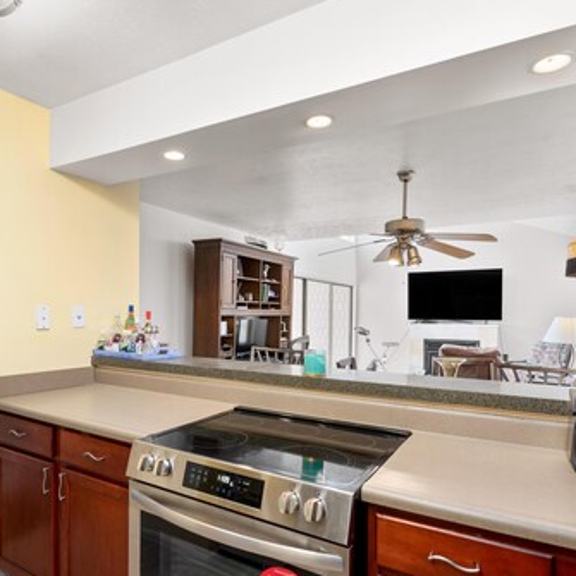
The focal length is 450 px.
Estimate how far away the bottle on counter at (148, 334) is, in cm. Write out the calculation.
Opposite edges: (149, 310), (149, 353)
Physical size ≈ 25.1 cm
Size in the image = 353 − 310 = 43 px
Depth = focal length × physical size ÷ size in the image = 450 × 25.1 ÷ 43 = 262.7 cm
